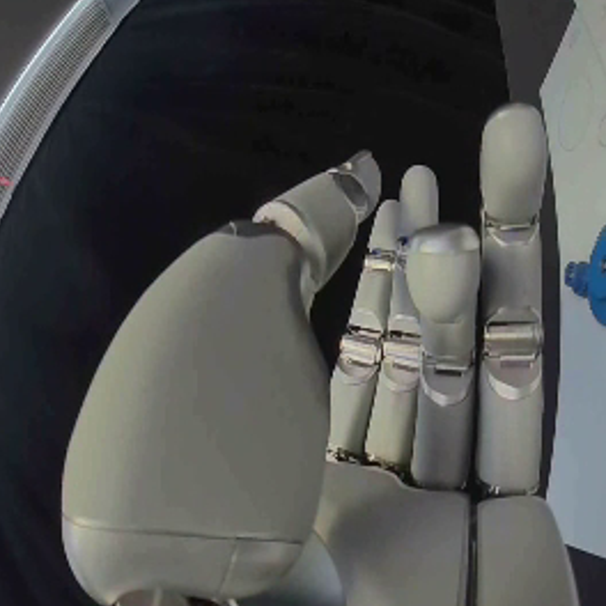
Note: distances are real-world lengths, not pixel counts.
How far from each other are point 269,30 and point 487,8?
2.275ft

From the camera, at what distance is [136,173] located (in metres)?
0.793

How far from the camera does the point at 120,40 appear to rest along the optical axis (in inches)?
38.48

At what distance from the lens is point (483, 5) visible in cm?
70.6

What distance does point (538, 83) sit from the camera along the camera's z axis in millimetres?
319

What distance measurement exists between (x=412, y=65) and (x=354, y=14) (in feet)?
0.786

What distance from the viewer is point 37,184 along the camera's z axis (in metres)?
0.888

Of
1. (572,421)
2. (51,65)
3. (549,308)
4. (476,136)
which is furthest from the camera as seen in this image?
(51,65)

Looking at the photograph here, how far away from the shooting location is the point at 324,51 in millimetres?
763

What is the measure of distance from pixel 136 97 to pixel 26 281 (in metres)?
0.615

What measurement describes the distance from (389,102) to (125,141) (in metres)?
0.778

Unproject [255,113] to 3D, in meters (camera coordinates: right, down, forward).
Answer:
(-0.123, -0.394, 0.757)

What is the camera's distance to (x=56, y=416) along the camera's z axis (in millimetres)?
686

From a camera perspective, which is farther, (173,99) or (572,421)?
(173,99)

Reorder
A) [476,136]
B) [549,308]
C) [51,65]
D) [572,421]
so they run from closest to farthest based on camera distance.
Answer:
[572,421]
[549,308]
[476,136]
[51,65]

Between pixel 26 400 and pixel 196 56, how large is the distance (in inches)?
39.64

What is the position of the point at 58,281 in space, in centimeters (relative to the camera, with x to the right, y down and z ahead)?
(-72.8, -4.2, 77.2)

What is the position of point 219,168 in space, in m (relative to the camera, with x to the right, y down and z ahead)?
(-0.210, -0.267, 0.741)

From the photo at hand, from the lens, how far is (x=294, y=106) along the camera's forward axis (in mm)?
740

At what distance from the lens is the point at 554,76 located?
0.258 meters

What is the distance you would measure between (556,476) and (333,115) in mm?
723

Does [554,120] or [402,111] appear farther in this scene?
[402,111]

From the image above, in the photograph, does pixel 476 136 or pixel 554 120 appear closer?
pixel 554 120
